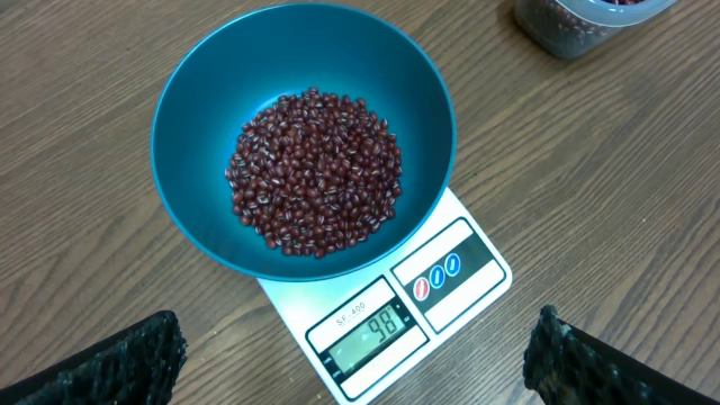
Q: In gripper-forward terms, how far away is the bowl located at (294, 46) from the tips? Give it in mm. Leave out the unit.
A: 193
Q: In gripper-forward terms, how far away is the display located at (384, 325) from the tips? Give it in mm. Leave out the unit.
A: 118
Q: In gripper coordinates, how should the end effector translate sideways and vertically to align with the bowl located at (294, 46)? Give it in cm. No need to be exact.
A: 4 to the left / 6 up
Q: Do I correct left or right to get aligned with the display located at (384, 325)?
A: right
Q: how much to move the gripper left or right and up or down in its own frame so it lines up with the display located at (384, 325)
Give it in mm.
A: 16 to the right / 114 down
